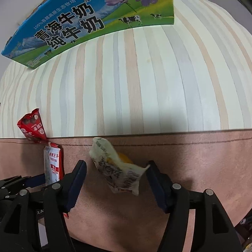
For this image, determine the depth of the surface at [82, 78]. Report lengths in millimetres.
163 millimetres.
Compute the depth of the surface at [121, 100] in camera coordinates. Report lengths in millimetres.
139 millimetres.
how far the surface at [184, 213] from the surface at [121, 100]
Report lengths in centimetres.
12.7 centimetres.
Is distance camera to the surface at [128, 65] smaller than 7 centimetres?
No.
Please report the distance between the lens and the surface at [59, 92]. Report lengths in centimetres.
17.4 centimetres.
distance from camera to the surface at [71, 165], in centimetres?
15.8 centimetres.
